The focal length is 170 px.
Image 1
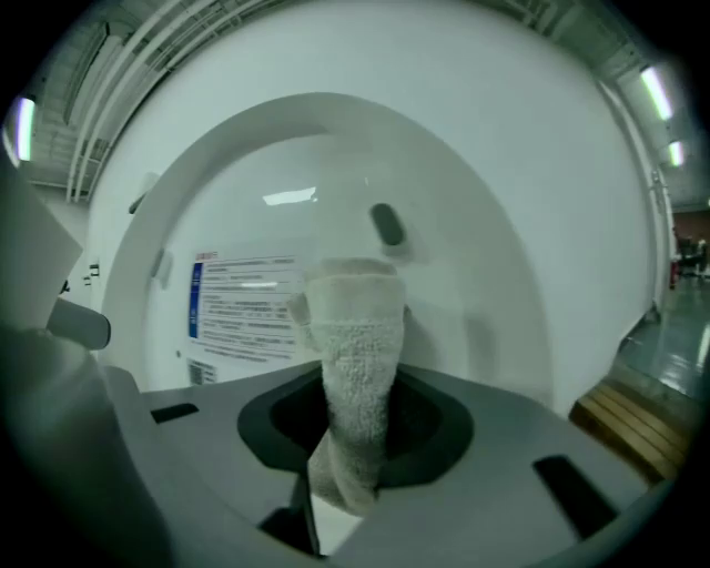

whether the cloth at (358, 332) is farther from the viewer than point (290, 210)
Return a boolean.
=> False
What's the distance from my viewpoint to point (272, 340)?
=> 12.5 cm.
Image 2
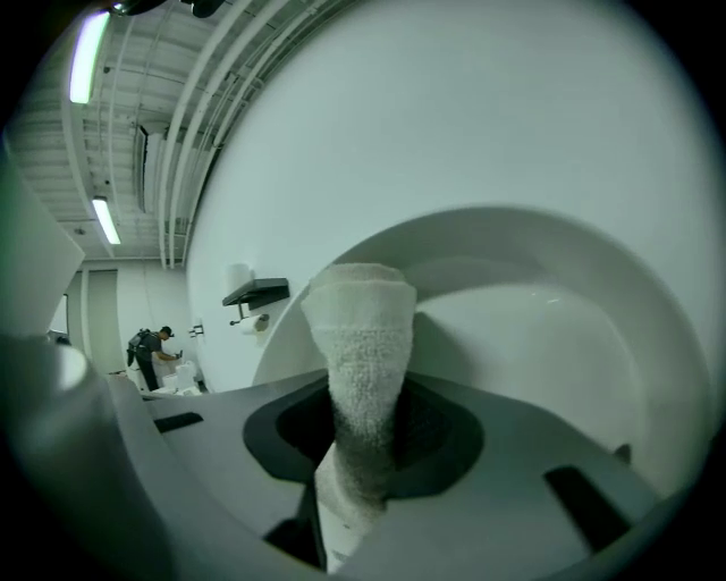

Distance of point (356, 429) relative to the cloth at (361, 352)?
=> 4.5 cm.
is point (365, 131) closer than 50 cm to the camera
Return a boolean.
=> True
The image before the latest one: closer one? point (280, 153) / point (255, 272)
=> Point (255, 272).
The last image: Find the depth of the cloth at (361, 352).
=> 7.0 cm.
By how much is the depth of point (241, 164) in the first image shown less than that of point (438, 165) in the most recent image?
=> 5.2 cm.
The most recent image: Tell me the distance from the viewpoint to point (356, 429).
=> 7.2 cm.
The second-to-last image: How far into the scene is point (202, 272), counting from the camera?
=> 13.7 cm.
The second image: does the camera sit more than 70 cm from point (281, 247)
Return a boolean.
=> False
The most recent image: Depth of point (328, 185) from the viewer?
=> 32.3 cm.
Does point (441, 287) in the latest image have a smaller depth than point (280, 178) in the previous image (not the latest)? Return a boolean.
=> True
